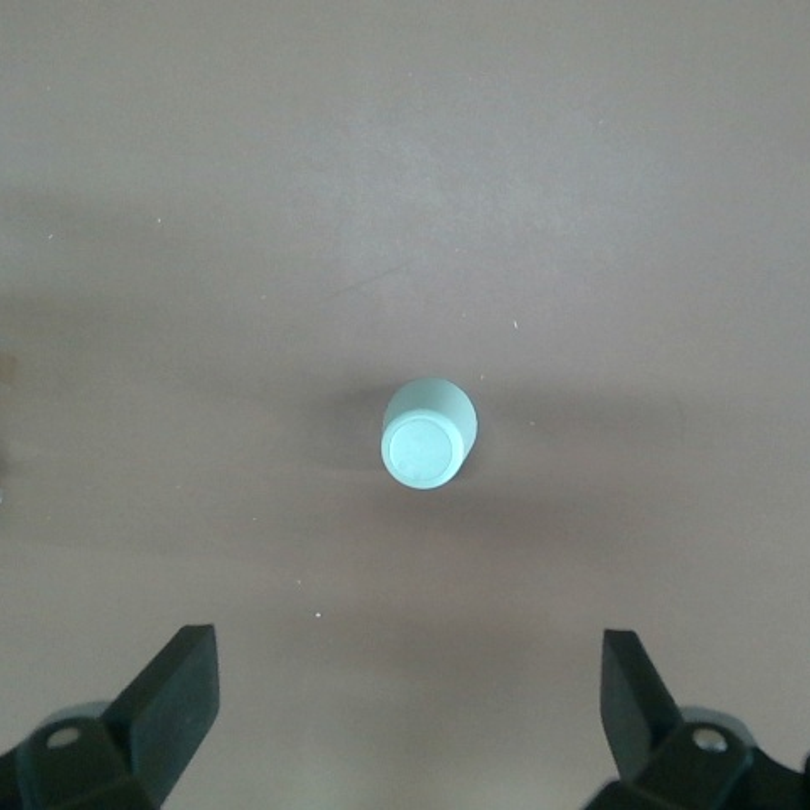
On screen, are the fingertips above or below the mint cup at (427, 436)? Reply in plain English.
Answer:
In the picture, the fingertips are below the mint cup at (427, 436).
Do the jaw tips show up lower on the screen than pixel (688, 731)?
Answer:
no
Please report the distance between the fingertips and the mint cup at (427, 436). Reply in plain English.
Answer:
roughly 10.9 inches
